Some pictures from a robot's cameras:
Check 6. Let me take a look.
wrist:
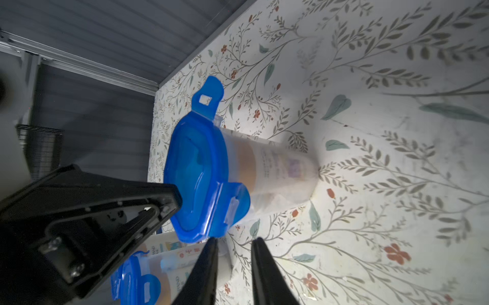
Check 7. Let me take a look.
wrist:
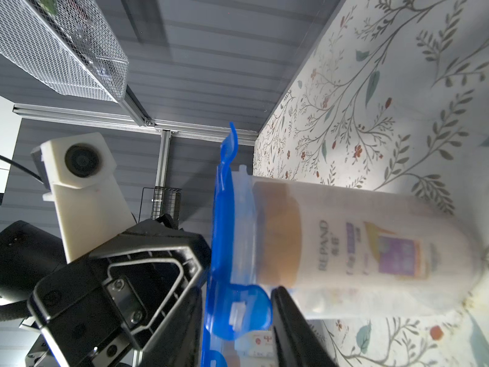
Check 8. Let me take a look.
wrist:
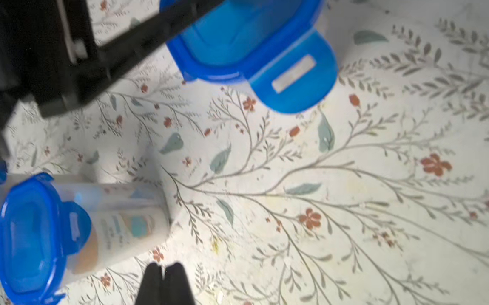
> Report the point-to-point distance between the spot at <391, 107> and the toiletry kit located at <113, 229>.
24.3 cm
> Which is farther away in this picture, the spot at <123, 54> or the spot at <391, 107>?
the spot at <391, 107>
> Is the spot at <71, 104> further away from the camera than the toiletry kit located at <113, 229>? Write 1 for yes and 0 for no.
0
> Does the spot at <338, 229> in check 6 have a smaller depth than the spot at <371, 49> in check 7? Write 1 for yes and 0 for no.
1
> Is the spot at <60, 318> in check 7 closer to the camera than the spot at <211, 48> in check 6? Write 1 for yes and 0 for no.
1
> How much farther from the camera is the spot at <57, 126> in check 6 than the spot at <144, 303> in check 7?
46.7 cm
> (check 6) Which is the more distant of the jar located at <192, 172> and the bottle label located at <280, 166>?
the bottle label
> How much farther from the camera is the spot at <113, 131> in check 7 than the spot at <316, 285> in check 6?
61.0 cm
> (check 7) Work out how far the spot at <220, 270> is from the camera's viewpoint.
8.7 cm
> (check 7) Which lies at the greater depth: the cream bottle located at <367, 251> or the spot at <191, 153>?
the spot at <191, 153>
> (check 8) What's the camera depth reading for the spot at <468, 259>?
24.1 cm
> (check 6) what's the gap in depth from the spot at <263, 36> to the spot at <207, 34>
16.7 cm
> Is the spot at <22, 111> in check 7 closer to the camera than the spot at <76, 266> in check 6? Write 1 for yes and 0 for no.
0
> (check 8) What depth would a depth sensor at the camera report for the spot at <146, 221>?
27.8 cm
